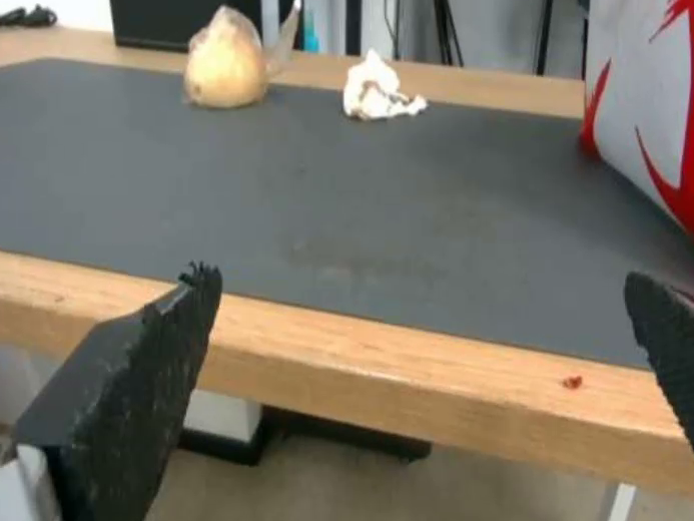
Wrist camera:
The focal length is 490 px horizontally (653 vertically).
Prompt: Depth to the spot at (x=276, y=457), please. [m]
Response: 1.245

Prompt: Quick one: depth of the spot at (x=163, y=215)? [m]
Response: 0.347

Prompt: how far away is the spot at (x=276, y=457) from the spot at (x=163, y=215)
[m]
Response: 0.982

